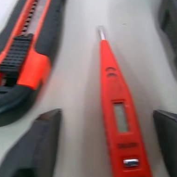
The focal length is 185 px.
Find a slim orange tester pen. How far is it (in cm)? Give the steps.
Location: (121, 119)
Endpoints: (104, 123), (136, 116)
Size in the image = √((136 − 104)² + (123 − 116)²) = 33 px
Physical size ≈ 1.6 cm
Depth = focal length × physical size ÷ size in the image = 185 × 1.6 ÷ 33 = 9.0 cm
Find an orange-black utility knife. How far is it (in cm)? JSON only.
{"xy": [15, 64], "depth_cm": 9.8}
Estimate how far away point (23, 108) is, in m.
0.09
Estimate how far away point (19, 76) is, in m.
0.10
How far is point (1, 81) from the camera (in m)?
0.10
